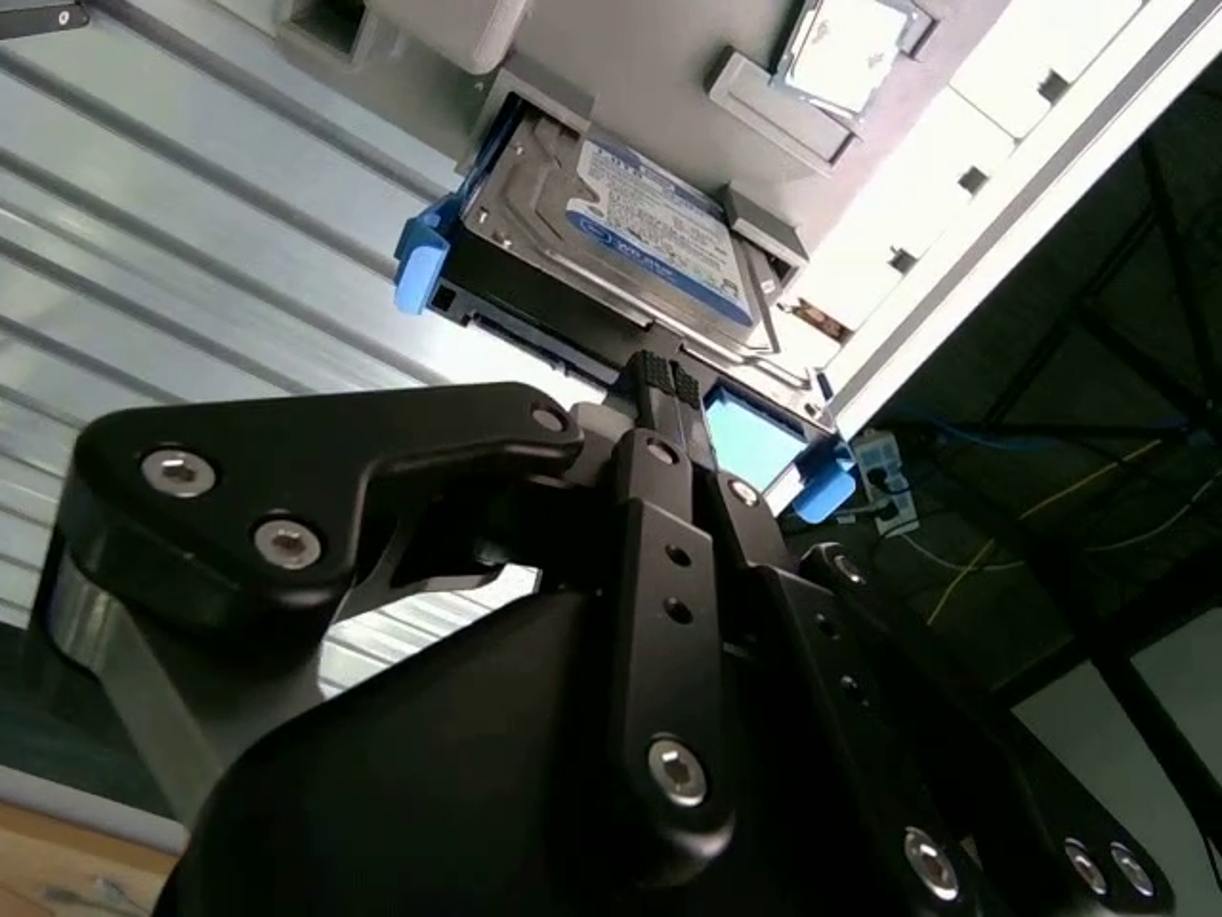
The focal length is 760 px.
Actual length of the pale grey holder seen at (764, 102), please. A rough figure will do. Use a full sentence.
The estimated length of the pale grey holder seen at (764, 102) is 6 cm.
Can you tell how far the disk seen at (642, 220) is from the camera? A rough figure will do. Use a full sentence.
The distance from the camera to the disk seen at (642, 220) comes out to 22 cm.
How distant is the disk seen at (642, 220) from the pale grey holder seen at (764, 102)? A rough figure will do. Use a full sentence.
The direct distance between the pale grey holder seen at (764, 102) and the disk seen at (642, 220) works out to 9 cm.
